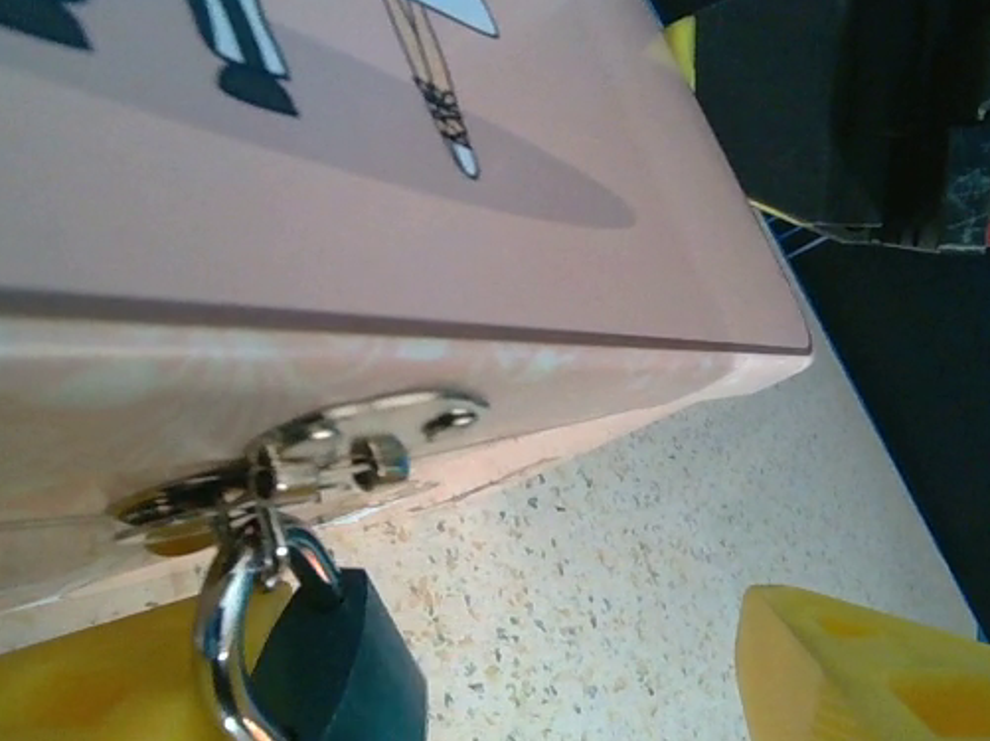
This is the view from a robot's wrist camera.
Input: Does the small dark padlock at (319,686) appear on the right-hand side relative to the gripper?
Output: No
